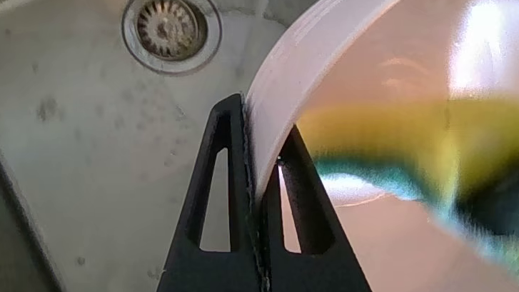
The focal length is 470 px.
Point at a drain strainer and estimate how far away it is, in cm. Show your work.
Location: (171, 21)
Edge pixels: (122, 27), (220, 27)
Apparent size = 220 − 122 = 98 px
Actual size ≈ 11.3 cm
Distance from the camera = focal length × actual size ÷ apparent size = 470 × 11.3 ÷ 98 = 54.2 cm
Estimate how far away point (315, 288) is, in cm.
7.8
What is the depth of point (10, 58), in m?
0.493
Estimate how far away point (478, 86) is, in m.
0.154
